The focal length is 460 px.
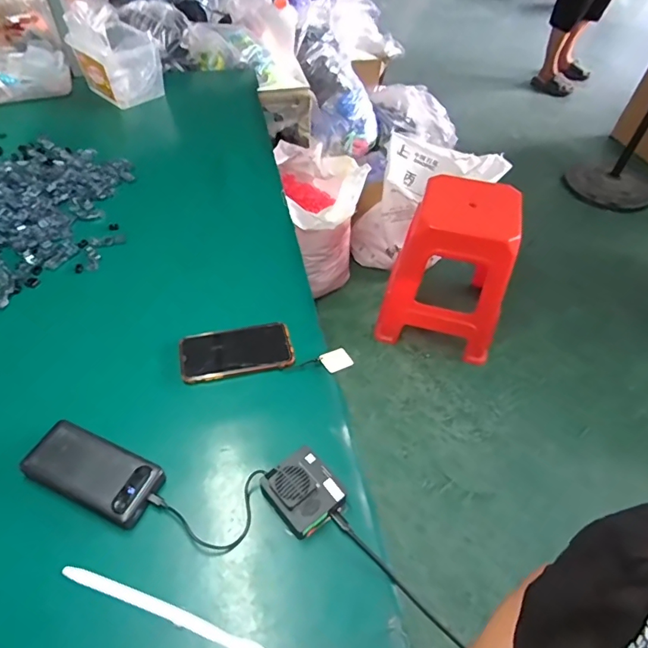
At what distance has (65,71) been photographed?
1194 mm

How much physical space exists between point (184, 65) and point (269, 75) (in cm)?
25.5

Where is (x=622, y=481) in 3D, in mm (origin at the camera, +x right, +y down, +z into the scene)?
(888, 469, 1370)

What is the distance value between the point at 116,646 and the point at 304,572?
19.2 centimetres

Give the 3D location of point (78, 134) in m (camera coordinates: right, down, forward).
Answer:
(-0.610, -0.469, 1.129)

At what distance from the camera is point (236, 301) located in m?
0.73

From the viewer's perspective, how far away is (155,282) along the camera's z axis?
757mm

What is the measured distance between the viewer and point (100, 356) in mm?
654

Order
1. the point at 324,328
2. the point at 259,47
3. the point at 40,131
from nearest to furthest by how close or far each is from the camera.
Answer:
the point at 40,131
the point at 259,47
the point at 324,328

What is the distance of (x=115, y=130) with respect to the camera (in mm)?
1188

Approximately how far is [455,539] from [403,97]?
71.34 inches

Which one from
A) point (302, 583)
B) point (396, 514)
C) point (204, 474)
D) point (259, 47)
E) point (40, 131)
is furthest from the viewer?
point (259, 47)

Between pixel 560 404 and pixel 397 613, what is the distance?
128.5 centimetres

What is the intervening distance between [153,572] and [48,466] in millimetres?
171

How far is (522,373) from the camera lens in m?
1.60

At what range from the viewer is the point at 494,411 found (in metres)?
1.49

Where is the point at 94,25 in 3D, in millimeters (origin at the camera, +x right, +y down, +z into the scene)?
(-600, -778, 1197)

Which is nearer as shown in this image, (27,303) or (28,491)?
(28,491)

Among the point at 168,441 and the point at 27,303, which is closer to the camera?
the point at 168,441

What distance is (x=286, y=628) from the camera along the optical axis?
1.464ft

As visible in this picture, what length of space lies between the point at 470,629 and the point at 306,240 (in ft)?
3.71

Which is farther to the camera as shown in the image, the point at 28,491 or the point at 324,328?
the point at 324,328

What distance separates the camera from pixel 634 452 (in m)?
1.45
